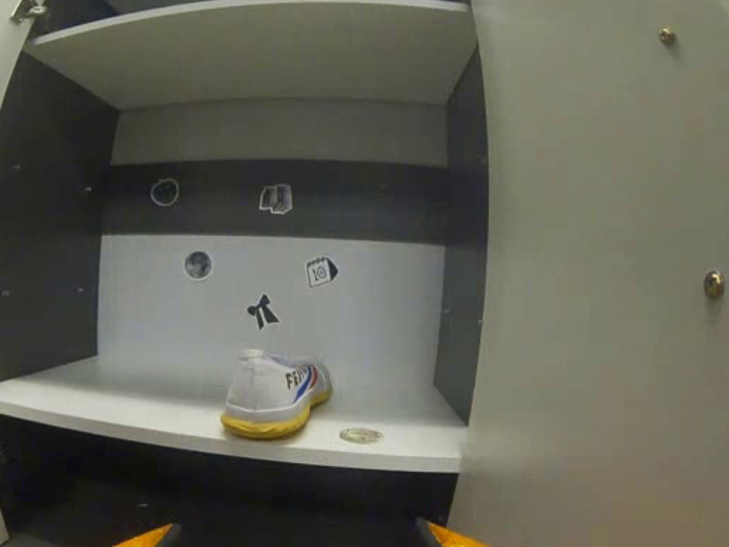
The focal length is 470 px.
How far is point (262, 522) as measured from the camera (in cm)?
43.6

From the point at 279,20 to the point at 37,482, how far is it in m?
0.635

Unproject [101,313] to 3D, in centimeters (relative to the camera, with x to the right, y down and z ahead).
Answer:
(-37.6, 5.5, 57.1)

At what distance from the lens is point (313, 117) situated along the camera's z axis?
1.945 feet

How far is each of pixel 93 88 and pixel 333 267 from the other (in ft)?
1.435

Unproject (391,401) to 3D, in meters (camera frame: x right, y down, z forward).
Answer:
(0.033, 0.162, 0.492)

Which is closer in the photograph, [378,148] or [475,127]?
[475,127]

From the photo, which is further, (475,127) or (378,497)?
(378,497)

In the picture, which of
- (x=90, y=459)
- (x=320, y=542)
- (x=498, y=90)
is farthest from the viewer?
(x=90, y=459)

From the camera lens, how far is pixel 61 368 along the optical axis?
46.3cm

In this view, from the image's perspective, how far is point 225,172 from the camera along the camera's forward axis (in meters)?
0.586

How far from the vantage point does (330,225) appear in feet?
1.931

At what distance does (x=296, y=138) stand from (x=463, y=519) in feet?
1.773

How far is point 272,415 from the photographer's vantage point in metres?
0.335

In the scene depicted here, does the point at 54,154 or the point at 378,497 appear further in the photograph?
the point at 378,497

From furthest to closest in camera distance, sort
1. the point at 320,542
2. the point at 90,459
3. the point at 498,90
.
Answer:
1. the point at 90,459
2. the point at 320,542
3. the point at 498,90

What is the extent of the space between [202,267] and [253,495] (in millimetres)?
350

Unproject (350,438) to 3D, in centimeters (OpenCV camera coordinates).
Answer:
(-0.9, 15.2, 34.9)

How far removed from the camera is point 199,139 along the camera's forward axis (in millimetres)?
586

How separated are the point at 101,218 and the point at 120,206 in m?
0.033

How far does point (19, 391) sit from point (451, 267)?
0.512m

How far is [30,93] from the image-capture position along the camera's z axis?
0.369 m

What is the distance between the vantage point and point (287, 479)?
531 millimetres
